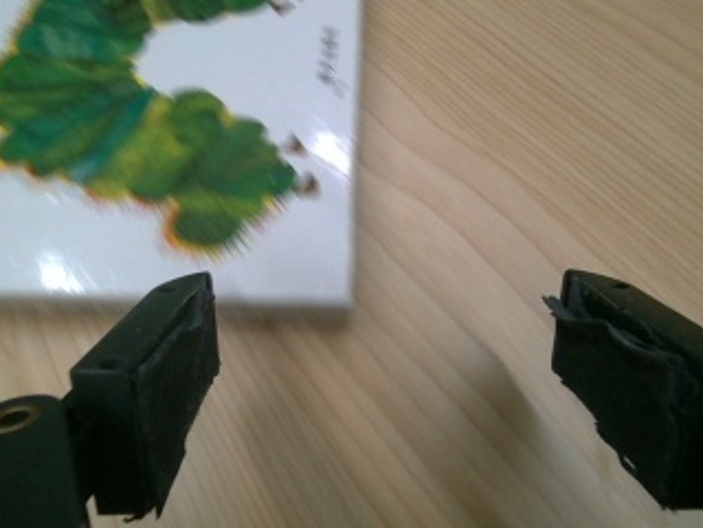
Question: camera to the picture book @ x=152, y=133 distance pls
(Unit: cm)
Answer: Somewhere near 13.1 centimeters.

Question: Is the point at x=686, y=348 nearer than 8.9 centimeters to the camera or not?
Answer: Yes

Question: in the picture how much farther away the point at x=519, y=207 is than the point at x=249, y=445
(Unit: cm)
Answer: Around 2.8 centimeters deeper.

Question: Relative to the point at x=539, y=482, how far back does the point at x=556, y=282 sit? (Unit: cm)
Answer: 2.1 centimeters, approximately.

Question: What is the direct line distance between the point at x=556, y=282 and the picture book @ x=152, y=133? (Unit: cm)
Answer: ~11.7 centimeters

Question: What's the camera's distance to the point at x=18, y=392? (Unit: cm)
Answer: I'd say 11.5 centimeters.

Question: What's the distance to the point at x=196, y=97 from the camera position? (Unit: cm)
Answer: The point at x=196, y=97 sits about 13.7 centimeters away.

